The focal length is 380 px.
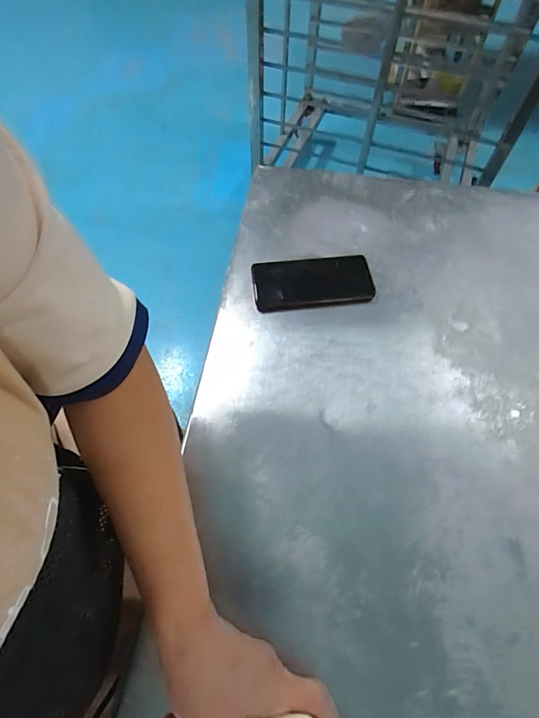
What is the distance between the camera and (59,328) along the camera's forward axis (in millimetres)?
220

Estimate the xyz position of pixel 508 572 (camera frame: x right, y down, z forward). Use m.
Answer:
(0.223, 0.199, 0.353)

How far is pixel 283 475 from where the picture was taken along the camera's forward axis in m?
0.393

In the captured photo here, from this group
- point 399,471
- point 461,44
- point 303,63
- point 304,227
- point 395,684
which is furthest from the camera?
point 461,44

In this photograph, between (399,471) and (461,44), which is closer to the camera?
(399,471)

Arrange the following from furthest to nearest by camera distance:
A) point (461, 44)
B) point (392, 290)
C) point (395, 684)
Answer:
point (461, 44)
point (392, 290)
point (395, 684)

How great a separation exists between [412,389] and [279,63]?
4.281 ft

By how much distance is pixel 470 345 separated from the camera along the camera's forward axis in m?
0.461

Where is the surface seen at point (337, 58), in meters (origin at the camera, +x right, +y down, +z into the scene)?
(0.292, -1.301, 1.636)

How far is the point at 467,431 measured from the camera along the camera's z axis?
421 millimetres

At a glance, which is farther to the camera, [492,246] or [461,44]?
[461,44]

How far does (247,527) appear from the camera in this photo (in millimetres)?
371

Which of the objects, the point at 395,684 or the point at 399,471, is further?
the point at 399,471

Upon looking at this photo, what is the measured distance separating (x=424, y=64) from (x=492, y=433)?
1.902 meters

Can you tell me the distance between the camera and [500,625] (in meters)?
0.332

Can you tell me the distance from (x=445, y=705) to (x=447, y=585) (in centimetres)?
8.6

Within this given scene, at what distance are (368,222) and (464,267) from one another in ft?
0.501

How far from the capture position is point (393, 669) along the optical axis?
1.033 ft

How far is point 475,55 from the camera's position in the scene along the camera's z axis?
1708 mm

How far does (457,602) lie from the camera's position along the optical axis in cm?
33.8

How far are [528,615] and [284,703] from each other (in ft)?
0.760

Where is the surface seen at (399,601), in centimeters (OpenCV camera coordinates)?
(11.6, 21.6, 33.7)

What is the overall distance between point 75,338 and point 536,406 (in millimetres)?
475
